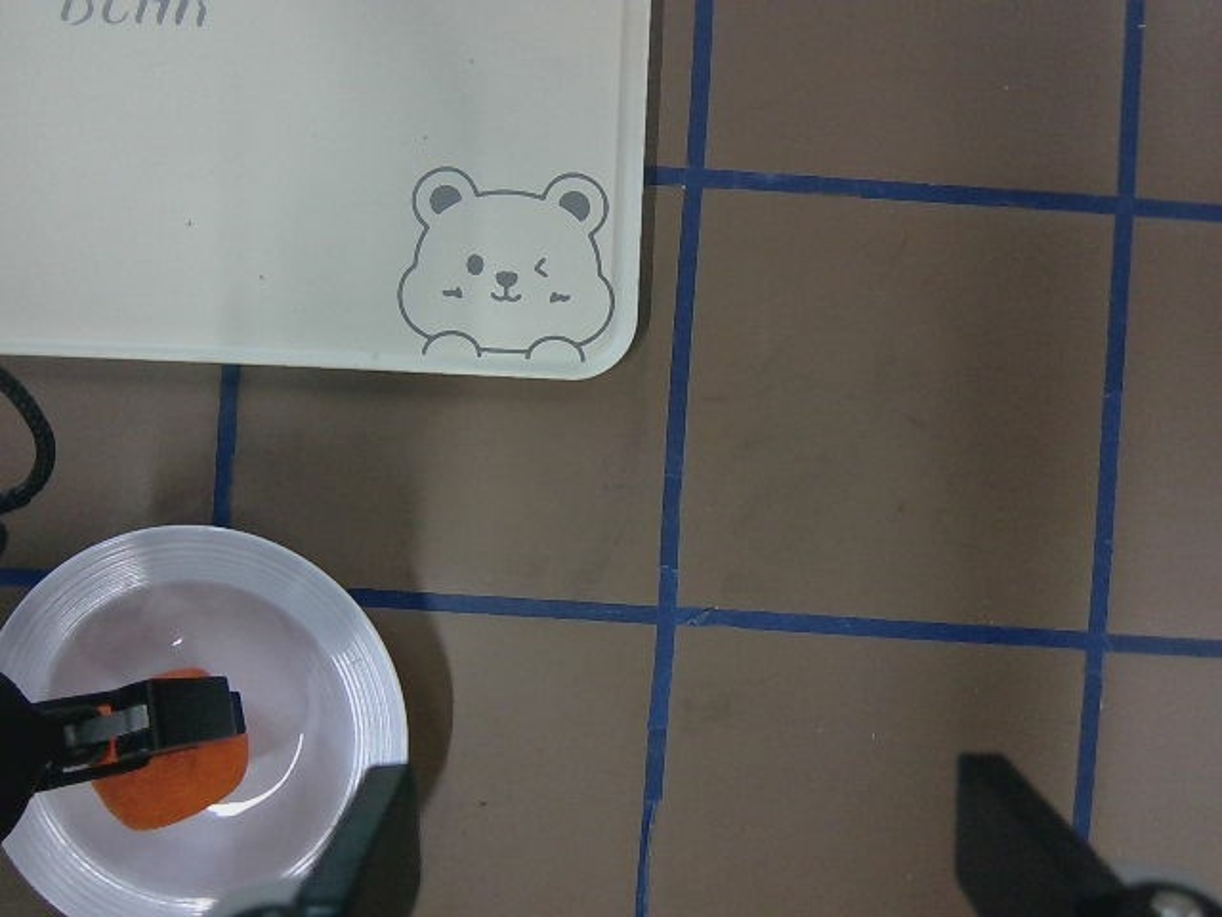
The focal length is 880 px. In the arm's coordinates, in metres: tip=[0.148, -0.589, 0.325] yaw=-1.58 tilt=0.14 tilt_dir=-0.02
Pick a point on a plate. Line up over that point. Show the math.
Plate: at (180, 597)
Spot straight below the gripper: (639, 589)
Gap right in the image ≈ -0.240 m
Gap up in the image ≈ 0.003 m
Image right, in the arm's axes = (cos(yaw), sin(yaw)) = (cos(-1.58), sin(-1.58)) = (-0.009, -1.000)
Image up, in the arm's axes = (-sin(yaw), cos(yaw)) = (1.000, -0.009)
Move = gap right × image right + gap up × image up = -0.240 × (-0.009, -1.000) + 0.003 × (1.000, -0.009) = (0.005, 0.240) m
New position = tip + move = (0.148, -0.589) + (0.005, 0.240) = (0.153, -0.349) m
Distance to move = √(0.005² + 0.240²) = 0.240 m
Lined up already (within 0.02 m)? 0.240 ≥ 0.02, so no
